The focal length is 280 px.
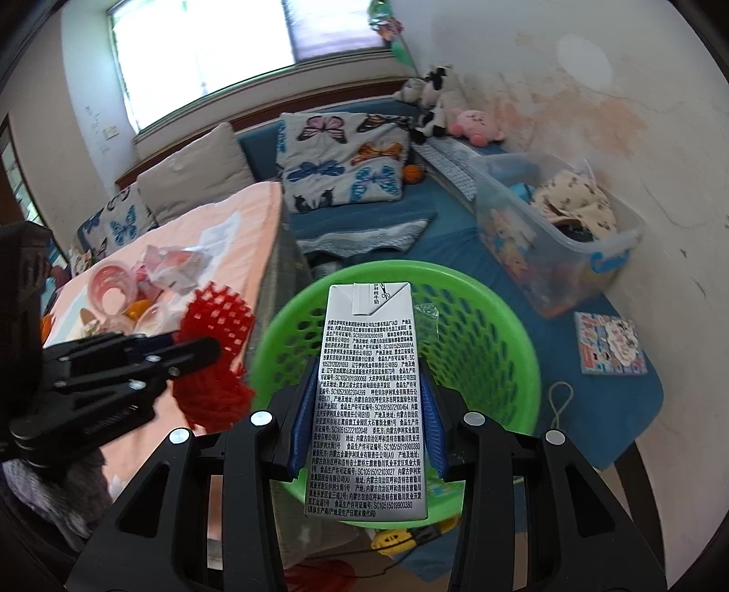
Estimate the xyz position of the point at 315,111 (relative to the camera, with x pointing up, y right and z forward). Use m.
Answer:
(0.872, -0.246, 1.129)

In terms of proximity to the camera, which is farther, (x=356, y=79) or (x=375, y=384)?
(x=356, y=79)

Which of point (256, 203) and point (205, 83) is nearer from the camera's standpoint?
point (256, 203)

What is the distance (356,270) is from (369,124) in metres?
1.029

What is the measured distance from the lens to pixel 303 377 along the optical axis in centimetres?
10.1

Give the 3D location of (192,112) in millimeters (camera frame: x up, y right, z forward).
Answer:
(1282, -1232, 1394)

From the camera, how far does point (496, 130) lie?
853mm

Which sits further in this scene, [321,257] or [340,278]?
[321,257]

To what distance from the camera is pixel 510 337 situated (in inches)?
9.61

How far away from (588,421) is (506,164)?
2.306ft

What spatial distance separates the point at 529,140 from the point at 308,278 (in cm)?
84.5

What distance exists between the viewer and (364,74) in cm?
150.3

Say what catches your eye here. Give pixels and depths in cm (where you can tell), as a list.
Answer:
- basket (501, 328): 25.7 cm
- clear storage bin (570, 255)
- net (214, 319)
- pink cup (112, 289)
- booklet (611, 344)

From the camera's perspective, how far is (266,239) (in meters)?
0.430

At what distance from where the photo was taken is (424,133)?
1056 millimetres

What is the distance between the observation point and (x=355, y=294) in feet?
0.439

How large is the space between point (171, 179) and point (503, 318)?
1416mm

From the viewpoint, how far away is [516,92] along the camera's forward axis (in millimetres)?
673
